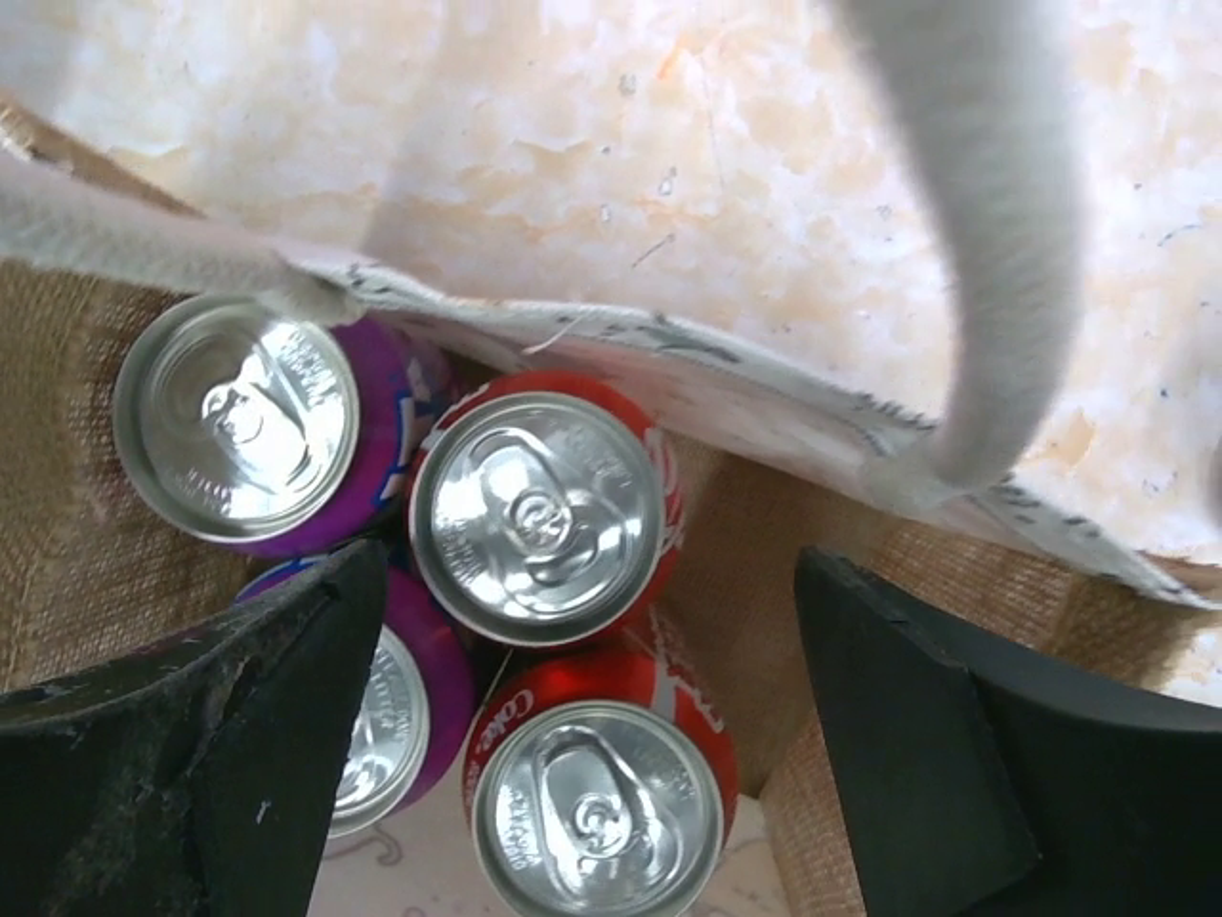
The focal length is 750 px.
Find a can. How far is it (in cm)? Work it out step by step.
Position in the image: (541, 512)
Edges: (409, 517), (665, 517)
Span in the image = 665 − 409 = 256 px
Real span ≈ 5.4 cm
Depth = focal length × real span ÷ span in the image = 750 × 5.4 ÷ 256 = 15.8 cm
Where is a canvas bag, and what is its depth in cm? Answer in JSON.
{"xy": [86, 516], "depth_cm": 15.1}
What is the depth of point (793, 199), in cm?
27.1
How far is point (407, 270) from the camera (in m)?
0.273
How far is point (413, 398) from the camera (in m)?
0.177
